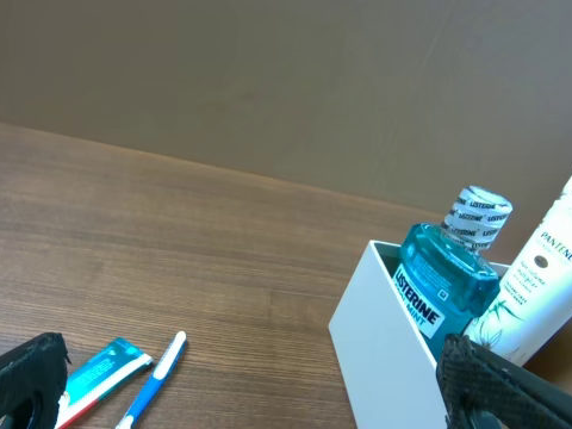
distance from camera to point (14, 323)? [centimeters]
About 26.8 centimeters

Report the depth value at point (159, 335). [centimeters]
About 29.9 centimeters

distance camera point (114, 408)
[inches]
About 9.4 inches

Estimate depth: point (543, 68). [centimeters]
About 58.0 centimeters

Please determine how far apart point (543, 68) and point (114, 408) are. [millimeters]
About 675 millimeters

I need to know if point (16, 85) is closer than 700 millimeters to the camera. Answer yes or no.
Yes

